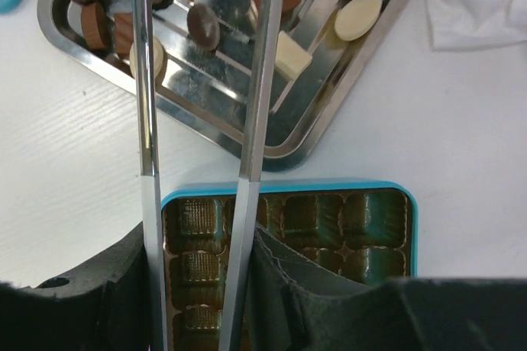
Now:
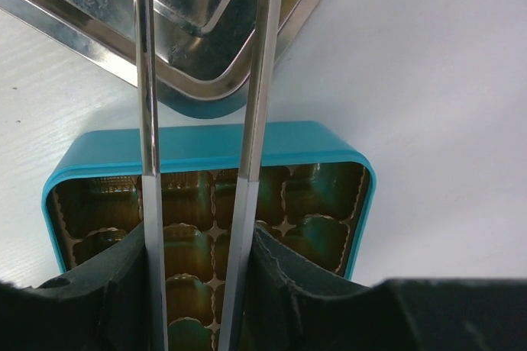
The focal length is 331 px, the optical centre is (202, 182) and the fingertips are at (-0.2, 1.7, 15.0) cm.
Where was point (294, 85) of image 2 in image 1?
[341, 152]
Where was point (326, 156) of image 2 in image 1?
[369, 184]
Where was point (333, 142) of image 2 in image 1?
[376, 179]
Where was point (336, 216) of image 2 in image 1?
[391, 245]
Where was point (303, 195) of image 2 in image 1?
[358, 229]
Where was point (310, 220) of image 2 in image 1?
[368, 251]
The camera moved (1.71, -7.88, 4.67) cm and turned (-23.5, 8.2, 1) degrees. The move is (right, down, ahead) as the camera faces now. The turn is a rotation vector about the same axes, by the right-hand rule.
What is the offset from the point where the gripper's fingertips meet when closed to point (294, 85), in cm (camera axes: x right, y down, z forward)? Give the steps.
Same point in image 1: (341, 152)
Lens distortion: small
With the camera's turn undone = (341, 152) rotated by (23.5, -8.2, -1) degrees = (300, 4)
Disparity in y = 4 - 85 = -81 px
Pixels from centre = 4 - 182 = -178 px
Depth = (focal length * move down - pixels from centre * move ahead) / disparity = (331 * (-7.88) - (-178) * 4.67) / (-81) = (-2608.28 - (-831.26)) / (-81) = -1777.02 / (-81) = 21.9 cm
Right of the camera = (x - centre x) * depth / focal length = (294 - 202) * 21.9 / 331 = 6.1 cm
Down from the camera = (y - centre y) * depth / focal length = (85 - 182) * 21.9 / 331 = -6.4 cm
Offset = (right, down, depth) - fingertips = (6.1, -6.4, 21.9) - (-0.2, 1.7, 15.0) = (6.3, -8.1, 6.9) cm
Between the fingers? no
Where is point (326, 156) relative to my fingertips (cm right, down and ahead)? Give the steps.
Same point in image 1: (369, 184)
Lens distortion: small
With the camera's turn undone = (369, 184) rotated by (23.5, -8.2, -1) degrees = (323, 42)
Disparity in y = 42 - 156 = -114 px
Pixels from centre = 42 - 182 = -140 px
Depth = (focal length * move down - pixels from centre * move ahead) / disparity = (331 * (-7.88) - (-140) * 4.67) / (-114) = (-2608.28 - (-653.8)) / (-114) = -1954.48 / (-114) = 17.1 cm
Right of the camera = (x - centre x) * depth / focal length = (326 - 202) * 17.1 / 331 = 6.4 cm
Down from the camera = (y - centre y) * depth / focal length = (156 - 182) * 17.1 / 331 = -1.3 cm
Offset = (right, down, depth) - fingertips = (6.4, -1.3, 17.1) - (-0.2, 1.7, 15.0) = (6.6, -3.0, 2.1) cm
Between the fingers? no
